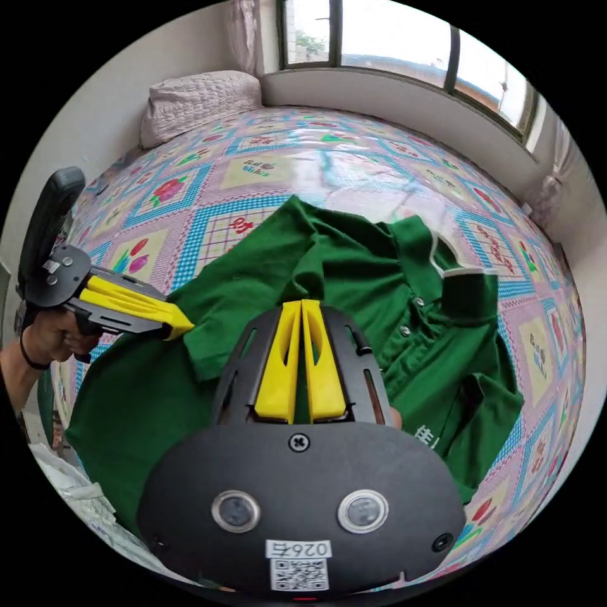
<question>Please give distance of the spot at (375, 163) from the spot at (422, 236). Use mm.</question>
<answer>310 mm</answer>
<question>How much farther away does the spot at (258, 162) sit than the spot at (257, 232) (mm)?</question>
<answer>128 mm</answer>
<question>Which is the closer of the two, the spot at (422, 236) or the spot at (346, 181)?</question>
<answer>The spot at (422, 236)</answer>
